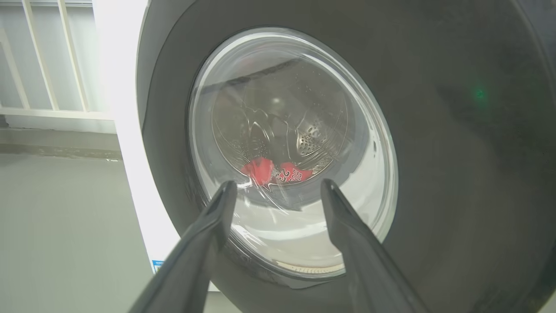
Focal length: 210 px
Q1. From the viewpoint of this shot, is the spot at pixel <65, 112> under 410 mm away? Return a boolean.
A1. false

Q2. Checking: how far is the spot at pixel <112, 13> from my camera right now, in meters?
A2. 0.297 m

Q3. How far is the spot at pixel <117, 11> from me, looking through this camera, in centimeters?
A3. 29.6 cm

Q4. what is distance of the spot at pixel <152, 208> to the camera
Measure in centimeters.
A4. 44.8 cm

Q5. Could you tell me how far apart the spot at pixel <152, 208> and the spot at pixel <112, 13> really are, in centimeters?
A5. 35.1 cm

